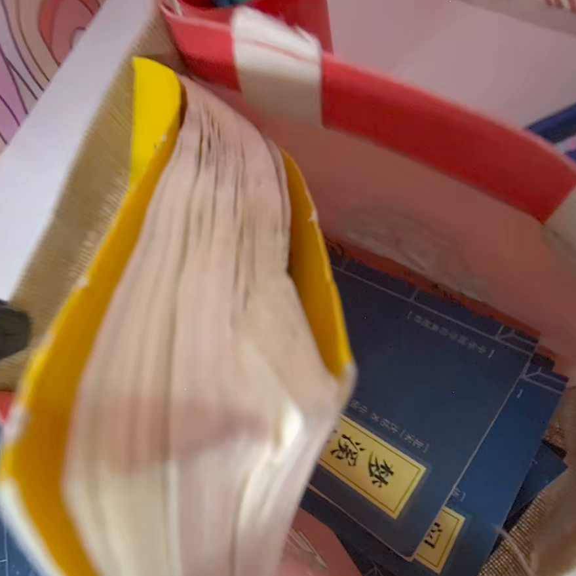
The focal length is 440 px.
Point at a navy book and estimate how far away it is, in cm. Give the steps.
Location: (440, 362)
Opposite edges: (342, 510), (435, 296)
Span in pixels = sqrt((435 - 342)**2 + (510 - 296)**2) = 233 px
True span ~ 12.2 cm
Distance = focal length * true span / span in pixels = 440 * 12.2 / 233 = 23.0 cm
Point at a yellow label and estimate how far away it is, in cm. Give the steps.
Location: (384, 474)
Opposite edges: (355, 488), (384, 442)
Span in pixels = sqrt((384 - 355)**2 + (488 - 442)**2) = 54 px
True span ~ 2.8 cm
Distance = focal length * true span / span in pixels = 440 * 2.8 / 54 = 22.8 cm
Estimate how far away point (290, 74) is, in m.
0.166
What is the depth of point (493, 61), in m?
0.387
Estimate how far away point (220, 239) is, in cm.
9.4
